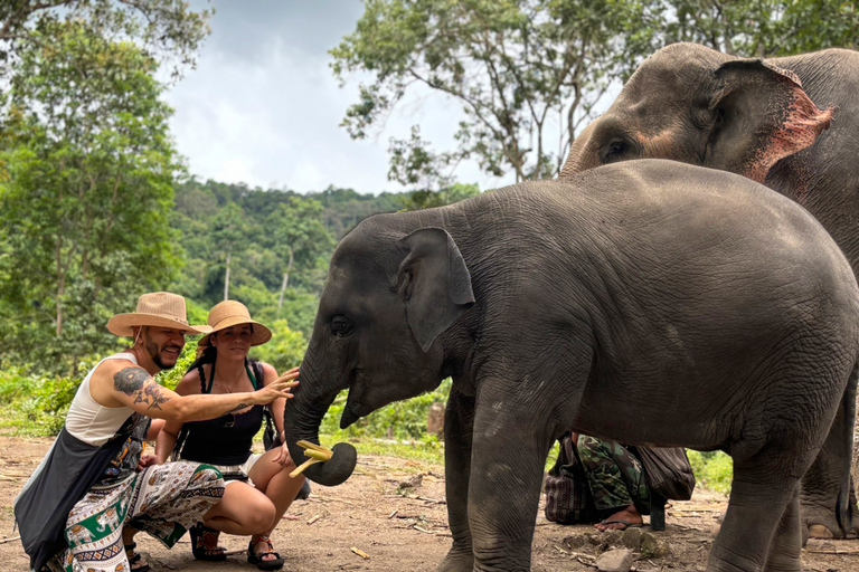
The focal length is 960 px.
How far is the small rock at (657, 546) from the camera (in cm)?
472.7
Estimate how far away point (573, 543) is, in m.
4.984
